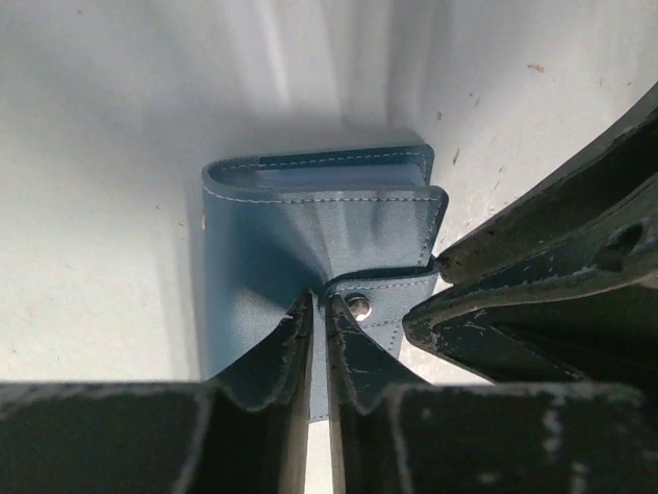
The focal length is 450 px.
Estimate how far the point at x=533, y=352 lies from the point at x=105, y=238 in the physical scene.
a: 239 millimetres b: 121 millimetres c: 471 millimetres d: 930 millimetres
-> b
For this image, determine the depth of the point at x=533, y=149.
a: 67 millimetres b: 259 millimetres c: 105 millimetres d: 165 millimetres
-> d
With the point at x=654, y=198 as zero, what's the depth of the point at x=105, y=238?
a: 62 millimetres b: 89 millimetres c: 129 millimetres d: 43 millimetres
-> a
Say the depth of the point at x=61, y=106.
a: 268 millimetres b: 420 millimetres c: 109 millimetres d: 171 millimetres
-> c
